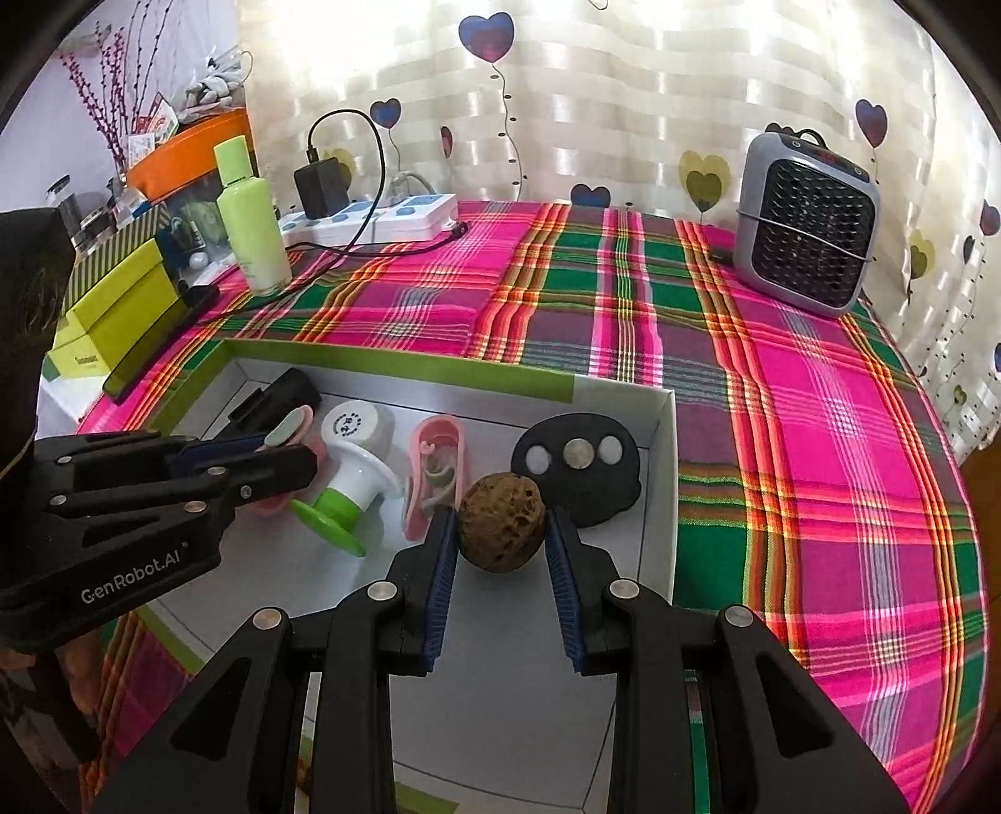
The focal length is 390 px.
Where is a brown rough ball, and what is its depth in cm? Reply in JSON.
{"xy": [502, 513], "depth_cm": 11.1}
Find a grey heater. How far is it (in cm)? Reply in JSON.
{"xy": [783, 261], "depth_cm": 20.5}
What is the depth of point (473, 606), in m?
0.119
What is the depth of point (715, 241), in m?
0.305
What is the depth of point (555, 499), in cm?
12.8
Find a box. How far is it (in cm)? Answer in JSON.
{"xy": [502, 730], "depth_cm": 9.0}
